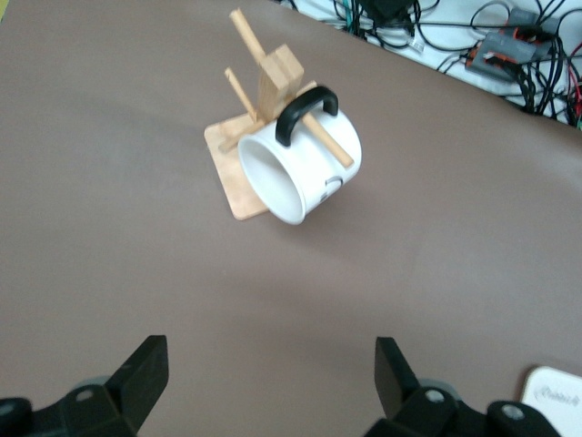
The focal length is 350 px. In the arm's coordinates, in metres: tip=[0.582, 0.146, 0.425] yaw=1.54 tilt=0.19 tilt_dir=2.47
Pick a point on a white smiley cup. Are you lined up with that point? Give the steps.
White smiley cup: at (294, 173)
Spot straight below the gripper: (259, 276)
Offset right in the image ≈ 0.027 m
Offset up in the image ≈ 0.113 m
Image right, in the arm's axes = (cos(yaw), sin(yaw)) = (cos(1.54), sin(1.54)) = (0.031, 1.000)
Image up, in the arm's axes = (-sin(yaw), cos(yaw)) = (-1.000, 0.031)
Move = offset right * image right + offset up * image up = 0.027 * (0.031, 1.000) + 0.113 * (-1.000, 0.031) = (-0.112, 0.031) m
Target = tip + move = (0.582, 0.146) + (-0.112, 0.031) = (0.470, 0.177) m
Length of the move = sqrt((-0.112)^2 + 0.031^2) = 0.116 m
Lined up (within 0.02 m)? 0.116 >= 0.02, so no
